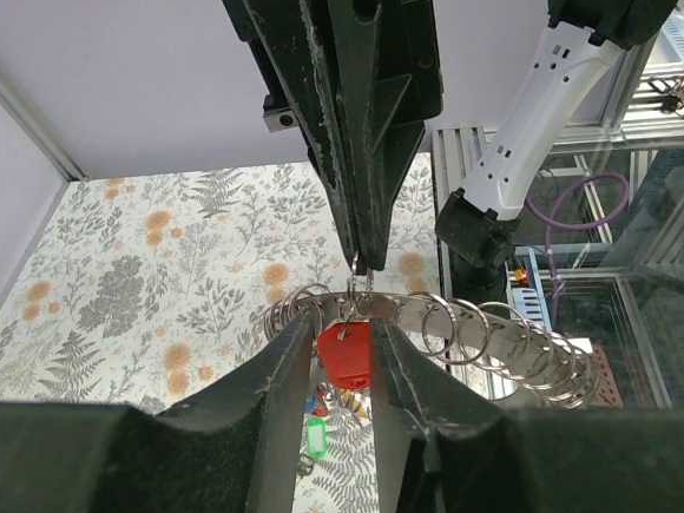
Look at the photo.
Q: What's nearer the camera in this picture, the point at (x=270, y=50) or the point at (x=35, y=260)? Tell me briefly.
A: The point at (x=270, y=50) is in front.
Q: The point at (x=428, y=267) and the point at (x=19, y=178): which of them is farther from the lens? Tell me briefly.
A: Farther: the point at (x=19, y=178)
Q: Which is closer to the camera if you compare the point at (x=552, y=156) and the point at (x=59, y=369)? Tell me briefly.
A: The point at (x=59, y=369), I think.
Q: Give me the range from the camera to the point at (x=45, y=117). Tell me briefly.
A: Somewhere near 85.1 cm.
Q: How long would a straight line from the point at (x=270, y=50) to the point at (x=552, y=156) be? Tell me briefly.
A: It comes to 74.9 cm.
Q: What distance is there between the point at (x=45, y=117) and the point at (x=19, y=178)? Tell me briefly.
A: Around 12.3 cm.
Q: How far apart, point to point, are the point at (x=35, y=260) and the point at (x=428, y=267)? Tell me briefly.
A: My estimate is 67.1 cm.
